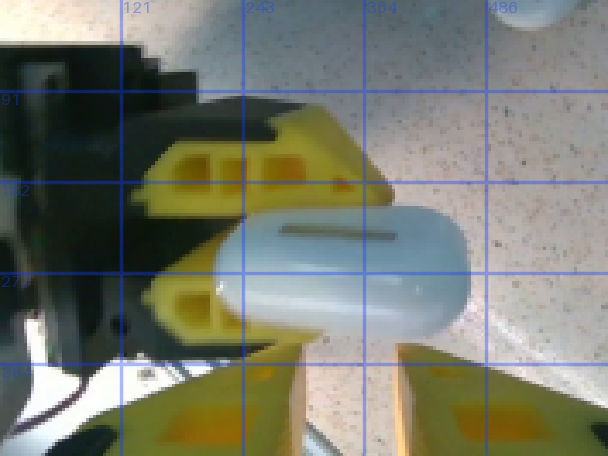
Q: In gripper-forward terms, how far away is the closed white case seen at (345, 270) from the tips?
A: approx. 2.4 cm
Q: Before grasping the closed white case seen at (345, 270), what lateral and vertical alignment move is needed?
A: 0.0 cm left, 0.4 cm up
